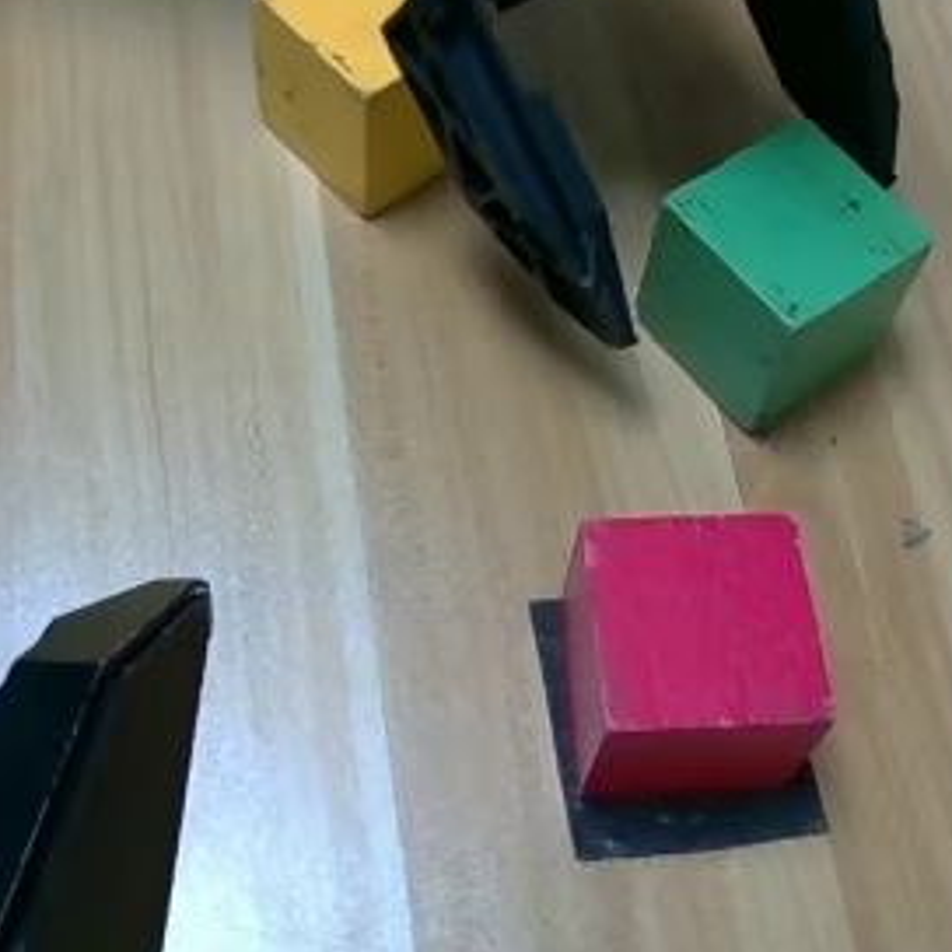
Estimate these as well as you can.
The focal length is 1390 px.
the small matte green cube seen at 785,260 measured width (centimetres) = 5.5
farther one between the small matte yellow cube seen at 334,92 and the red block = small matte yellow cube
